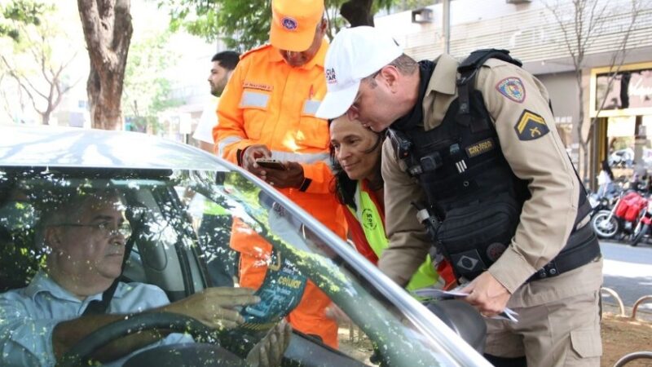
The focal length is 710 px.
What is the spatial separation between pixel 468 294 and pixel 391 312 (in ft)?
1.37

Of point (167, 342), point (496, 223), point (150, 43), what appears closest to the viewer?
point (167, 342)

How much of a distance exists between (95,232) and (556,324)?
1421 millimetres

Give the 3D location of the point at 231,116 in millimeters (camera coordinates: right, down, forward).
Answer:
(-468, -332, 3500)

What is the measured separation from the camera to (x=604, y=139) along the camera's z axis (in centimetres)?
1772

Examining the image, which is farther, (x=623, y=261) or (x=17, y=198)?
(x=623, y=261)

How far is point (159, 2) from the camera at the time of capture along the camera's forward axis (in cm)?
857

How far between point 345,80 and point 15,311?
1.14 meters

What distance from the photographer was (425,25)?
20016mm

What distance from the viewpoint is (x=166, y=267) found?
2.16 meters

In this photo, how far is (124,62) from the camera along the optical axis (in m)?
7.66

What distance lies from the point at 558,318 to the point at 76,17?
24.4 m

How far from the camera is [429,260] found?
278 centimetres

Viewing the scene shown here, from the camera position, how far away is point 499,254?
2186 mm

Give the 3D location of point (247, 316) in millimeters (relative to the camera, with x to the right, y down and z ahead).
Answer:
(-209, 355, 1888)

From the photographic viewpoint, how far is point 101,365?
5.42ft

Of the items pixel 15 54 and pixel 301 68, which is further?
pixel 15 54

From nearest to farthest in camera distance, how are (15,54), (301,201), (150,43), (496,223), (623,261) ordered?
(496,223) < (301,201) < (623,261) < (15,54) < (150,43)

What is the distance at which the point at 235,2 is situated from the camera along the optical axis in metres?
6.48

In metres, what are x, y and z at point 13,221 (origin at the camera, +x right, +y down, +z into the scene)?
(-0.82, 0.10, 1.86)

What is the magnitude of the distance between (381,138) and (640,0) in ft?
47.3

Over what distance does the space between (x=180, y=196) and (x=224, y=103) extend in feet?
5.02

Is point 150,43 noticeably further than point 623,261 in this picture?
Yes
